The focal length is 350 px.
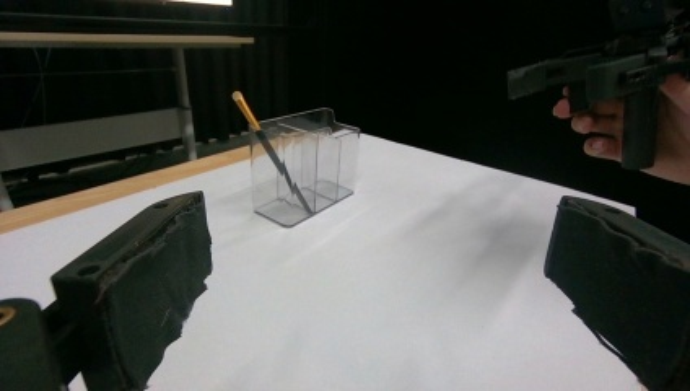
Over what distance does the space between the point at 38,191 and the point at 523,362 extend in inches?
86.74

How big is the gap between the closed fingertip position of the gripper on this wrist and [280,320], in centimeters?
18.3

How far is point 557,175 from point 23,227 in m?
1.140

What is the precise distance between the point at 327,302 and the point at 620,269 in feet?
0.772

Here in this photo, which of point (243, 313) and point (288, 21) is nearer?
point (243, 313)

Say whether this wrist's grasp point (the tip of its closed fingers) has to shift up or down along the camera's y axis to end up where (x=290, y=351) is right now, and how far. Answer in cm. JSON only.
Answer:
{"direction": "down", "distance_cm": 9.8}

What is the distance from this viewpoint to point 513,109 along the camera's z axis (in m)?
1.085

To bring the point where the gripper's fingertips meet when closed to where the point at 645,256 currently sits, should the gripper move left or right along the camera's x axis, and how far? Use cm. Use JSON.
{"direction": "right", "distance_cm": 4.8}

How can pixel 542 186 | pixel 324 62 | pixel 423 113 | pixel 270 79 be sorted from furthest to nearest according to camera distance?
pixel 270 79, pixel 324 62, pixel 423 113, pixel 542 186

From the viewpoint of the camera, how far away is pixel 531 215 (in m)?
0.451

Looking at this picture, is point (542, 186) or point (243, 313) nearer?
point (243, 313)

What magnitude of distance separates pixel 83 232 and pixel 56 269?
0.059 m

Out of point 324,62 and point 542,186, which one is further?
point 324,62

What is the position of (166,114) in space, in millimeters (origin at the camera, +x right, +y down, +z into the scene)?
(-889, -405, 1754)

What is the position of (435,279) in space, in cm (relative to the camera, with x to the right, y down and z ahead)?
(8.2, 7.5, 32.0)

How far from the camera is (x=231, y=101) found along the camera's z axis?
8.346 feet

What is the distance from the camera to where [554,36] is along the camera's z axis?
3.200ft

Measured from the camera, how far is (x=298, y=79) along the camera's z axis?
1.604 meters

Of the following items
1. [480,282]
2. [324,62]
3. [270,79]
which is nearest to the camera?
[480,282]

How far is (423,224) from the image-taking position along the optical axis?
41.1 centimetres

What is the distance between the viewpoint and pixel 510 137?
1105mm

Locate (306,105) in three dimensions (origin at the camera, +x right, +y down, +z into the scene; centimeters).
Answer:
(-17.7, -42.0, 163.1)

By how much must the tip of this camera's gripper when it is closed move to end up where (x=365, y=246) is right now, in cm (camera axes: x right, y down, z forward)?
(1.1, 4.4, 24.8)

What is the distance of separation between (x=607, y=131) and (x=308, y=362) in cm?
34.6

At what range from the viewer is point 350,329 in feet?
0.857

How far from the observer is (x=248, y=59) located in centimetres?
253.5

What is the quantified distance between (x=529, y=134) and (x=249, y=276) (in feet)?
3.334
